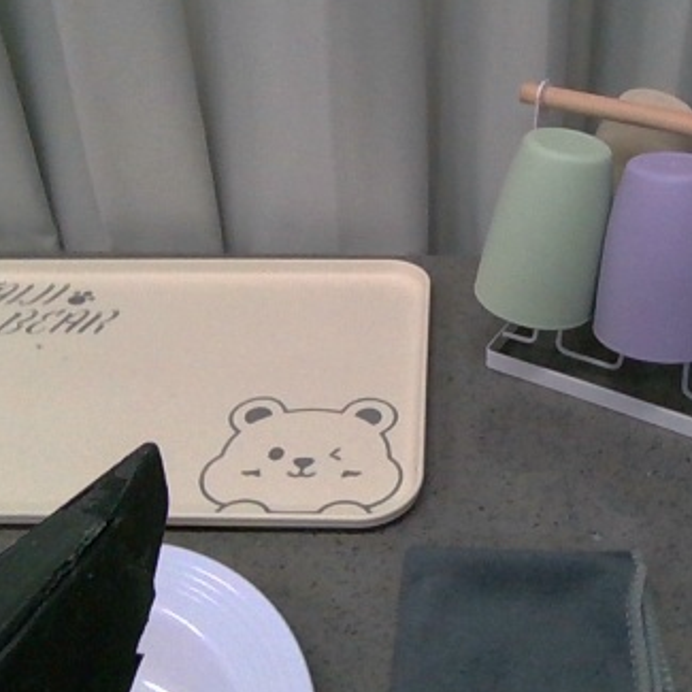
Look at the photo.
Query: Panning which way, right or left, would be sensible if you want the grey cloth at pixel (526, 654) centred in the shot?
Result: Right
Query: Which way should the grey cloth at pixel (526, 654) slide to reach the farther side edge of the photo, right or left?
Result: Left
